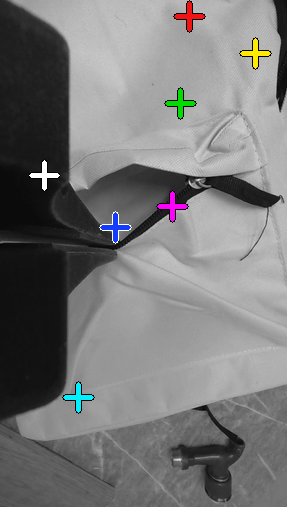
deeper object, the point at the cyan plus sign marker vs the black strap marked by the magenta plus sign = point at the cyan plus sign marker
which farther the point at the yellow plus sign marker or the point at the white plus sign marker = point at the yellow plus sign marker
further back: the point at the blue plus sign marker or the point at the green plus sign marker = point at the blue plus sign marker
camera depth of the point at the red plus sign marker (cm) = 16.4
